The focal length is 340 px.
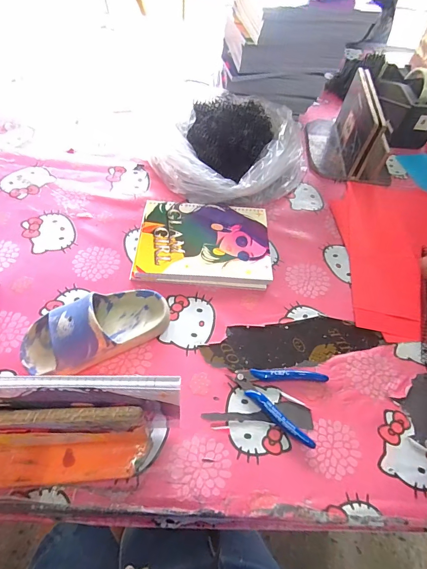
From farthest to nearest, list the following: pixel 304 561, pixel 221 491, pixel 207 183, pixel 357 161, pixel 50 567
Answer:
pixel 304 561, pixel 357 161, pixel 207 183, pixel 50 567, pixel 221 491

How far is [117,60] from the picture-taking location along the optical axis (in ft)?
3.045

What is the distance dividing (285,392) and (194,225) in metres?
0.283

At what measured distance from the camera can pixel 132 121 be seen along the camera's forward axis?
2.351 ft

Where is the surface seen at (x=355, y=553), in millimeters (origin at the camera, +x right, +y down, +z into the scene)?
(439, 834, 1037)

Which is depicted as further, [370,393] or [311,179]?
[311,179]

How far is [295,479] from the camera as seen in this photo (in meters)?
0.362

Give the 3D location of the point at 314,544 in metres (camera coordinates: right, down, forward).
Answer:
(0.319, 0.816, 1.055)

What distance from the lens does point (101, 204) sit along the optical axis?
567mm

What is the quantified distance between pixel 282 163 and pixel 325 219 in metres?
0.122

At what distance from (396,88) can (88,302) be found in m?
0.774

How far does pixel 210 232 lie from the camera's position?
52.9 cm

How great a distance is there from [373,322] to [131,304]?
340 mm

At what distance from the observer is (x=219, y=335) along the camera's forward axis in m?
0.449

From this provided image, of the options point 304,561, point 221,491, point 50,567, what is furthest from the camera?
point 304,561

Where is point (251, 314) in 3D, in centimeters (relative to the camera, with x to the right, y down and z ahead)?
(5.3, 4.2, 47.1)

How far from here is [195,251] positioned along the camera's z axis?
0.505m

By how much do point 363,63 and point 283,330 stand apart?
0.853m

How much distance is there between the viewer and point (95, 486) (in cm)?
34.2

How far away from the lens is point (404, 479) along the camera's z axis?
0.371m

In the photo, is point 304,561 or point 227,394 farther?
point 304,561

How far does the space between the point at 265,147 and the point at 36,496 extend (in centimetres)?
57.9

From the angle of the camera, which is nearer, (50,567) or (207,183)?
(50,567)
